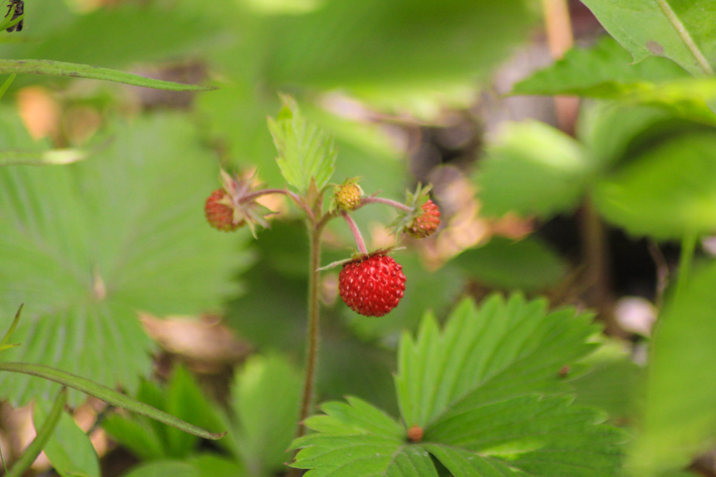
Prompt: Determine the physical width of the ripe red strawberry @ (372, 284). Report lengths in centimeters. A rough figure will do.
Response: 1 cm

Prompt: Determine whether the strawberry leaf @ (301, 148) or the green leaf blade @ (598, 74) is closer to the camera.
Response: the strawberry leaf

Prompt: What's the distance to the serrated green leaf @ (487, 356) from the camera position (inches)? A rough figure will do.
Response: 6 in

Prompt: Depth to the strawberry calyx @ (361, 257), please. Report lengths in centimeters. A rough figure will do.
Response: 12 cm

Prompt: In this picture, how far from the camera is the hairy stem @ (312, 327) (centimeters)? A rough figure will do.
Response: 13 cm

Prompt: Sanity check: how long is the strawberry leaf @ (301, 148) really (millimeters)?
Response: 16 mm

